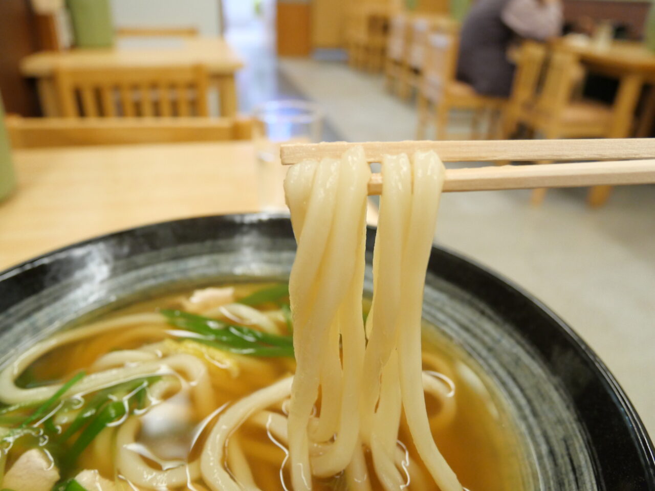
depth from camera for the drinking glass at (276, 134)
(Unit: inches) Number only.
22.8
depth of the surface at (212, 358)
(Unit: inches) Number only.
16.4
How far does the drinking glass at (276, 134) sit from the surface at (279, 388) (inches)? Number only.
10.2
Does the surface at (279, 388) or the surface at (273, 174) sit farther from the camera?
surface at (273, 174)
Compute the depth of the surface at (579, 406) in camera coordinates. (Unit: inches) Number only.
13.9
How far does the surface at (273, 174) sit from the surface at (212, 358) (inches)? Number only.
6.9
